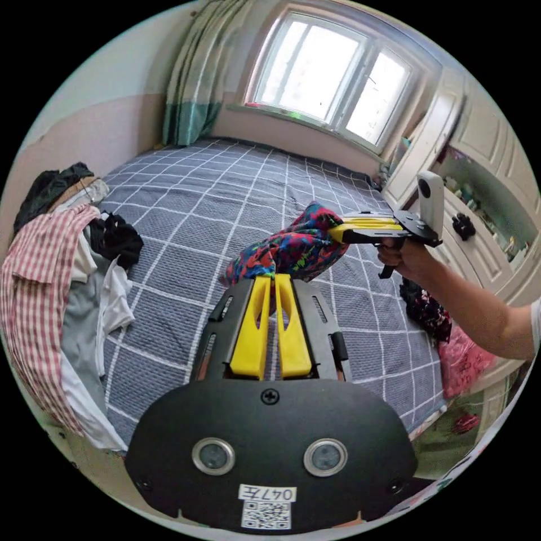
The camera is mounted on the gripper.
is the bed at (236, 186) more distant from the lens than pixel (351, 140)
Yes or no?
no
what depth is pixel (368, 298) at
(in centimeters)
49 cm
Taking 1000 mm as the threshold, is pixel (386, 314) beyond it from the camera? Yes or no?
no
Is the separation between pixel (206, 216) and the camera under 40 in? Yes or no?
yes
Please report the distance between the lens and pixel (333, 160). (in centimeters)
122 cm
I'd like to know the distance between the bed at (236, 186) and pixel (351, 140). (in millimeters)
1294 mm
